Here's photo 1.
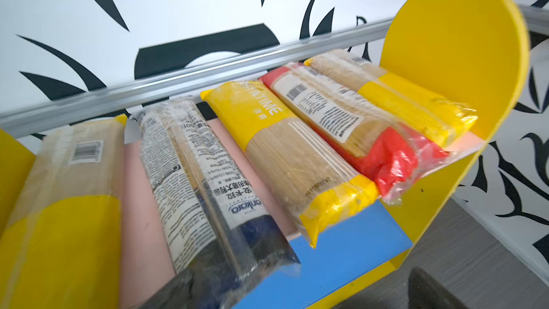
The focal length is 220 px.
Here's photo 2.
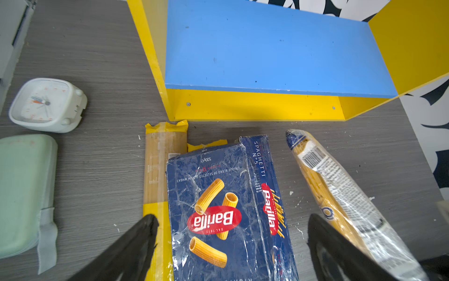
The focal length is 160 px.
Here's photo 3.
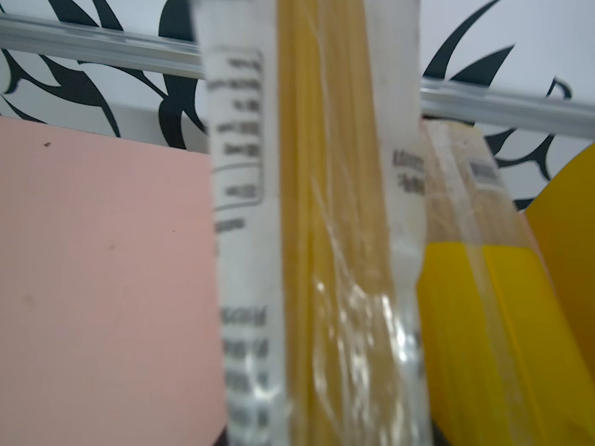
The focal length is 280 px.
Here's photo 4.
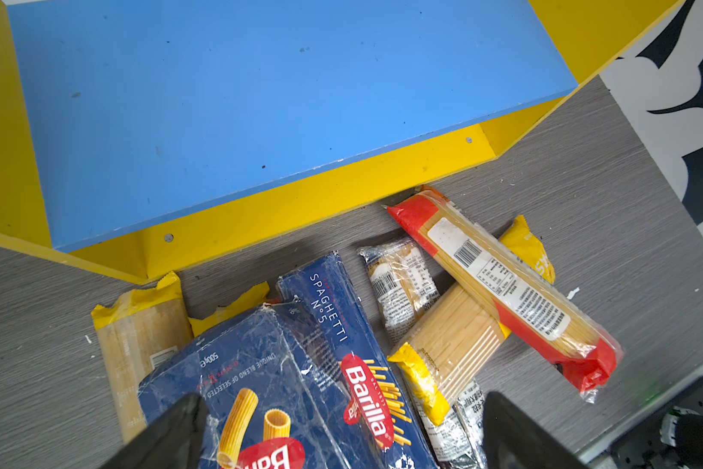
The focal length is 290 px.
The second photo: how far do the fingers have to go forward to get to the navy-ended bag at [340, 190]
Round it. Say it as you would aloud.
Eleven centimetres
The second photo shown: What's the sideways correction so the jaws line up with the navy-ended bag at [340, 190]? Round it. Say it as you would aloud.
Sixteen centimetres to the right
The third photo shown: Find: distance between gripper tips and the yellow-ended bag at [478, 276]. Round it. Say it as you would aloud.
Nine centimetres
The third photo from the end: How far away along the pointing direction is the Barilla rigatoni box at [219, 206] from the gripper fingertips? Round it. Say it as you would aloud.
Eleven centimetres
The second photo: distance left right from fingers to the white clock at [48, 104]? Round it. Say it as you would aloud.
Thirty-three centimetres to the left
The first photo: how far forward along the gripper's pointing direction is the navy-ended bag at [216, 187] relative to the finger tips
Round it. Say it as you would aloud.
Ten centimetres
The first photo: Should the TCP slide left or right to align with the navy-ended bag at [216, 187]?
Left
